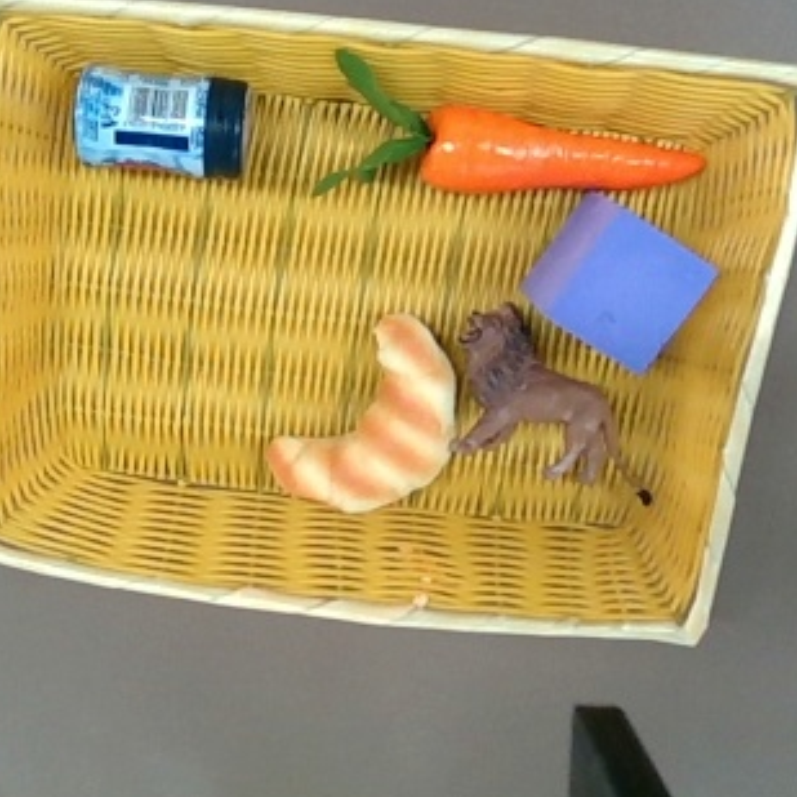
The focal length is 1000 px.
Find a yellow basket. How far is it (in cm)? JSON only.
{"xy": [1, 388], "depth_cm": 50.1}
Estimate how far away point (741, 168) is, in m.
0.481
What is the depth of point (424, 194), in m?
0.512
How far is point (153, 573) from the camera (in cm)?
51.2
